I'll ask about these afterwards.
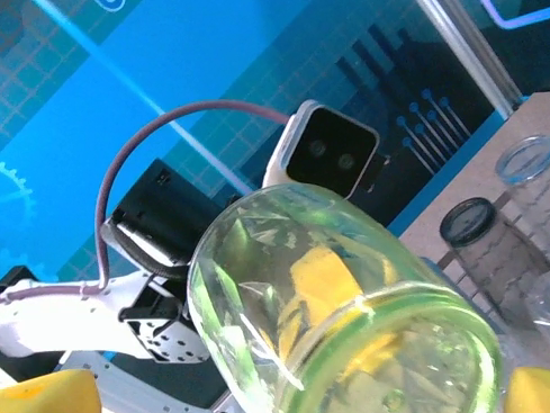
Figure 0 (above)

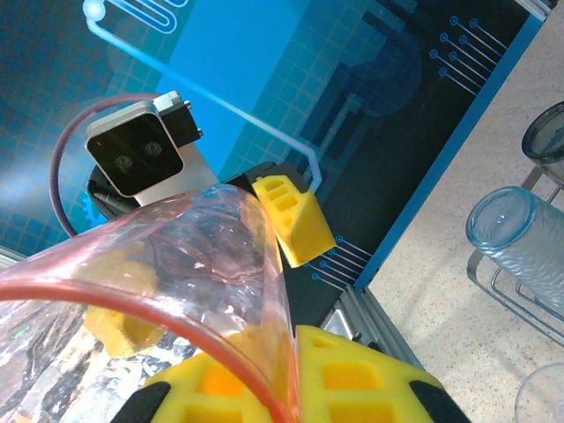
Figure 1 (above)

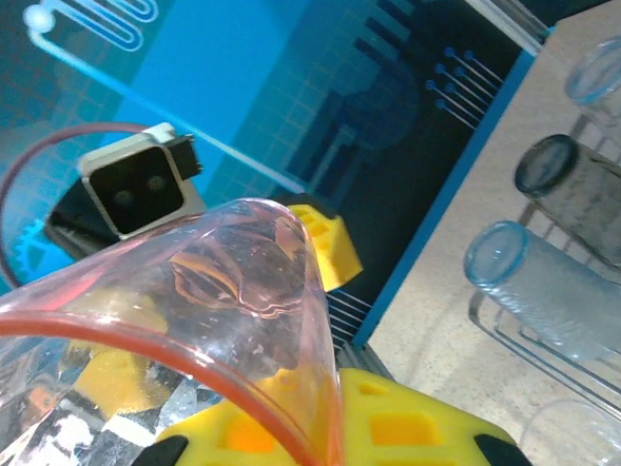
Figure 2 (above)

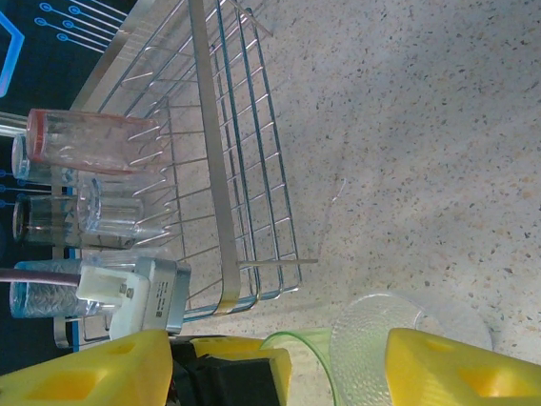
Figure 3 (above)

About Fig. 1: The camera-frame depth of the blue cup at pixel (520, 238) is 28.9 centimeters.
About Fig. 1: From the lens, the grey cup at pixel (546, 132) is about 31.9 centimeters away.
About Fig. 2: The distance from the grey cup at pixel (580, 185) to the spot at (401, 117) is 51.2 centimeters.
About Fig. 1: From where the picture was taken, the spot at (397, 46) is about 71.4 centimeters away.
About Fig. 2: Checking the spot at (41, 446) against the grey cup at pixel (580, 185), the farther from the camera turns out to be the grey cup at pixel (580, 185).
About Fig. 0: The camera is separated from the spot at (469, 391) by 10.1 centimeters.
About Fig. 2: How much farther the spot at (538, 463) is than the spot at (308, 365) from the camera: 32.3 centimeters.
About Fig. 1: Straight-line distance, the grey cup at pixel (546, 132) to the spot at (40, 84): 82.6 centimeters.
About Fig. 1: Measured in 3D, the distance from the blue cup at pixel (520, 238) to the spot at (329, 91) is 53.0 centimeters.
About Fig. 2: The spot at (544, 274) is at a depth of 34.1 centimeters.
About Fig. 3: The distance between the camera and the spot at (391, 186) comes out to 27.4 centimeters.
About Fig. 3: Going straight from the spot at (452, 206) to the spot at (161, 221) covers 34.3 centimeters.
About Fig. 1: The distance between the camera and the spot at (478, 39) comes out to 72.4 centimeters.
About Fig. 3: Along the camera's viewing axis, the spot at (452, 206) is 24.1 centimeters out.
